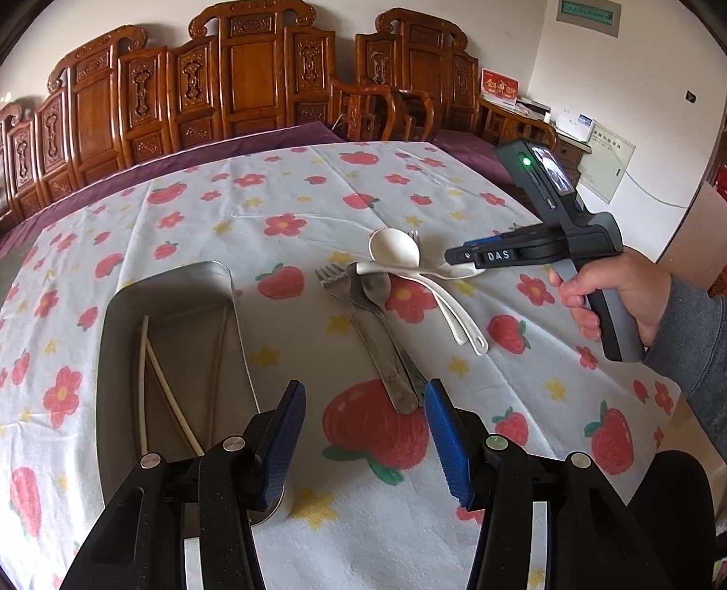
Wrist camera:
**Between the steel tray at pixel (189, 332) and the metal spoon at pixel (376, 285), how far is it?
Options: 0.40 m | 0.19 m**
0.19 m

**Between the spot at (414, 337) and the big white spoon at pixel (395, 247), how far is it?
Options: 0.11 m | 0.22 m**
0.11 m

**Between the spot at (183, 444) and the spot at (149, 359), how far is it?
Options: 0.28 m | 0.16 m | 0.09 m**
0.09 m

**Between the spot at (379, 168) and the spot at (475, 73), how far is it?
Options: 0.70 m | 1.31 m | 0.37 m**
1.31 m

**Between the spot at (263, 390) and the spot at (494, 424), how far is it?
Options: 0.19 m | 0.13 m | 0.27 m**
0.19 m

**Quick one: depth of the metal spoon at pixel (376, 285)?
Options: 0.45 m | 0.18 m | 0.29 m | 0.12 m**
0.29 m

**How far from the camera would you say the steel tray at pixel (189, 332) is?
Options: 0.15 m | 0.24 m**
0.24 m

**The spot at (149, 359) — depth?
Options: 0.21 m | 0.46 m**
0.21 m

